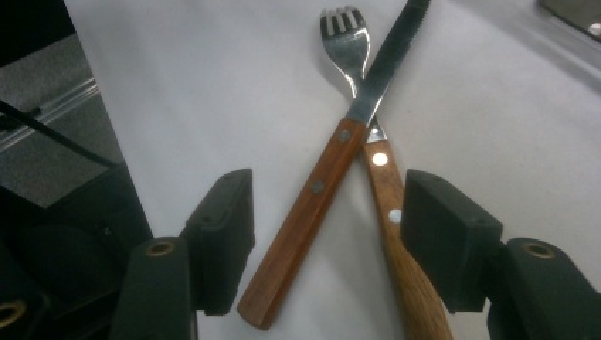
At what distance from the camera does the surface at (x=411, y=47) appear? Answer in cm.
Approximately 17.3 centimetres.
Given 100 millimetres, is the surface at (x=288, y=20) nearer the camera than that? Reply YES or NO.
NO.
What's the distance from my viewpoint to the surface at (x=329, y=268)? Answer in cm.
Around 13.3 centimetres.
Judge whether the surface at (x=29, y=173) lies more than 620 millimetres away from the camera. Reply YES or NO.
YES.
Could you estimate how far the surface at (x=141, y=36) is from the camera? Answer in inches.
8.3 inches, roughly.
